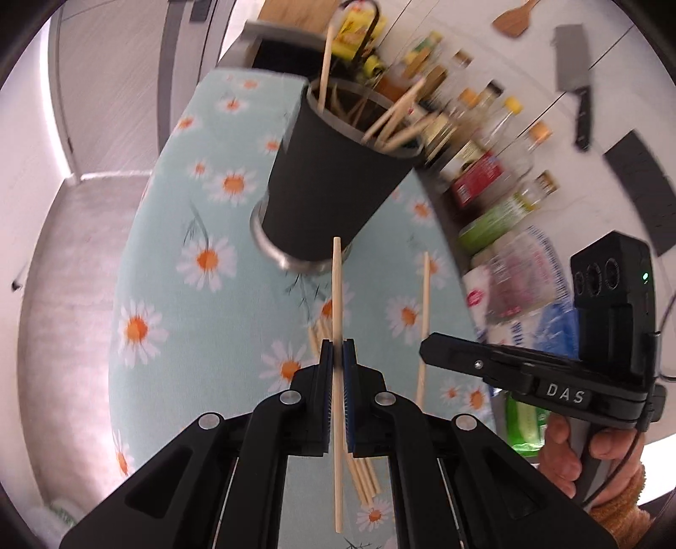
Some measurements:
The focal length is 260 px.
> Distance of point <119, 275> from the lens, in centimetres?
18.6 centimetres.
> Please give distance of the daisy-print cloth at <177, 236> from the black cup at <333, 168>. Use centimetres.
Close to 17.4 centimetres.
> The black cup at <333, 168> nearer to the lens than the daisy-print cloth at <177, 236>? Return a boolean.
True
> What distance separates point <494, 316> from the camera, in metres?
Roughly 0.340 metres.
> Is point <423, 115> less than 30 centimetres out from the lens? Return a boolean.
False
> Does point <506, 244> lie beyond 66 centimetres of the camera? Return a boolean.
False
